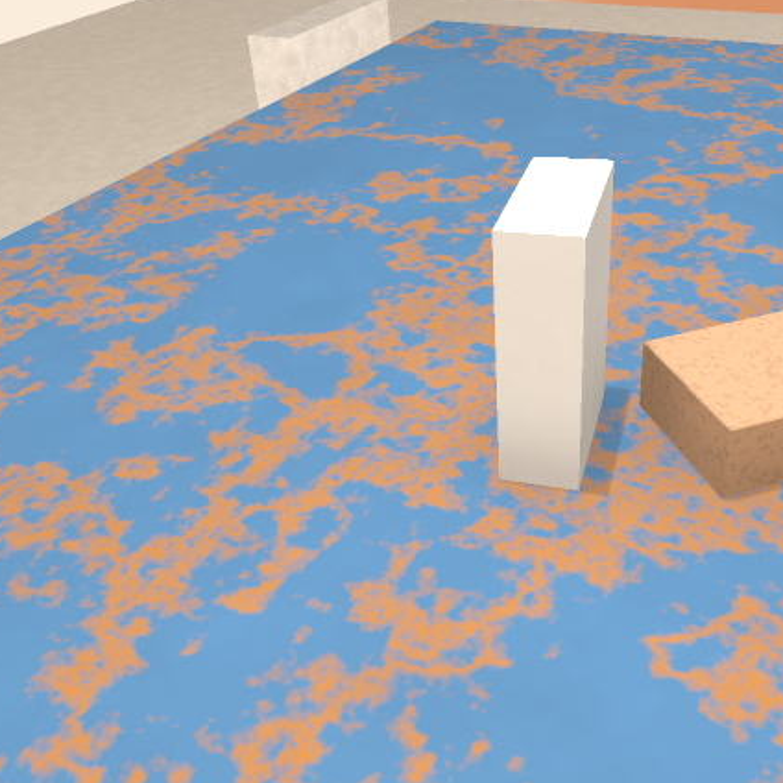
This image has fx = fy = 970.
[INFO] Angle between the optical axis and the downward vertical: 56 degrees
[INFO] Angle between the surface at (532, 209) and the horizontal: 0 degrees
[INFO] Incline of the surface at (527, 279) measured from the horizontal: 90 degrees
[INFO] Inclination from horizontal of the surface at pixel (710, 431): 90 degrees
